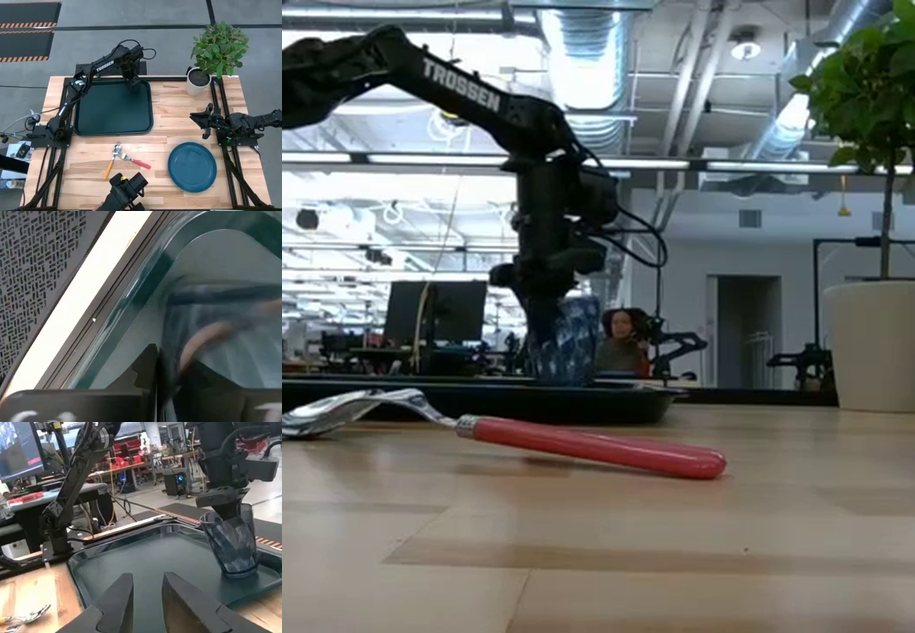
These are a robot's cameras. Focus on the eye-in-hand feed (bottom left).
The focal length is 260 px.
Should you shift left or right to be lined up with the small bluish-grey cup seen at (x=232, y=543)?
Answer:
right
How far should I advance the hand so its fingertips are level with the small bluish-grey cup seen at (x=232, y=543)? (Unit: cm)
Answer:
approx. 31.5 centimetres
